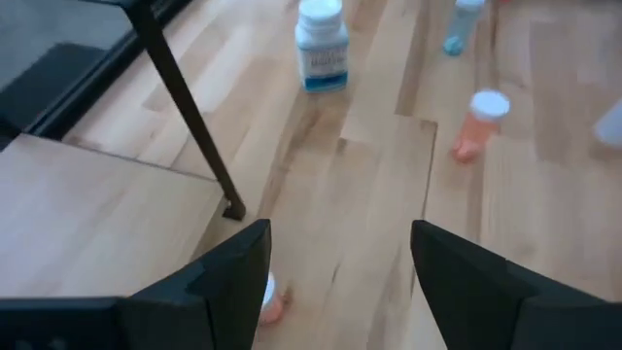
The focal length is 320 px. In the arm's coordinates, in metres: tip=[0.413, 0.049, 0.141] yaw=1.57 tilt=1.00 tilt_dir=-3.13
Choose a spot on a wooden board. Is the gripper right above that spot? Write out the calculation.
Wooden board: pixel (87, 210)
Spot straight below the gripper: (335, 320)
Error right in the image ~ -0.169 m
Error up in the image ~ 0.062 m
Image right, in the arm's axes = (cos(yaw), sin(yaw)) = (cos(1.57), sin(1.57)) = (0.001, 1.000)
Image up, in the arm's axes = (-sin(yaw), cos(yaw)) = (-1.000, 0.001)
Move = error right * image right + error up * image up = -0.169 * (0.001, 1.000) + 0.062 * (-1.000, 0.001) = (-0.062, -0.169) m
Goal = tip + move = (0.413, 0.049) + (-0.062, -0.169) = (0.351, -0.120) m
Length of the move = sqrt((-0.062)**2 + (-0.169)**2) = 0.180 m
Lined up (within 0.02 m)? 0.180 >= 0.02, so no
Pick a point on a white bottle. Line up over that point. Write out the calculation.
White bottle: pixel (321, 44)
Spot straight below the gripper: (335, 320)
Error right in the image ~ -0.005 m
Error up in the image ~ 0.215 m
Image right, in the arm's axes = (cos(yaw), sin(yaw)) = (cos(1.57), sin(1.57)) = (0.001, 1.000)
Image up, in the arm's axes = (-sin(yaw), cos(yaw)) = (-1.000, 0.001)
Move = error right * image right + error up * image up = -0.005 * (0.001, 1.000) + 0.215 * (-1.000, 0.001) = (-0.215, -0.005) m
Goal = tip + move = (0.413, 0.049) + (-0.215, -0.005) = (0.198, 0.044) m
Length of the move = sqrt((-0.215)**2 + (-0.005)**2) = 0.215 m
Lined up already (within 0.02 m)? 0.215 >= 0.02, so no
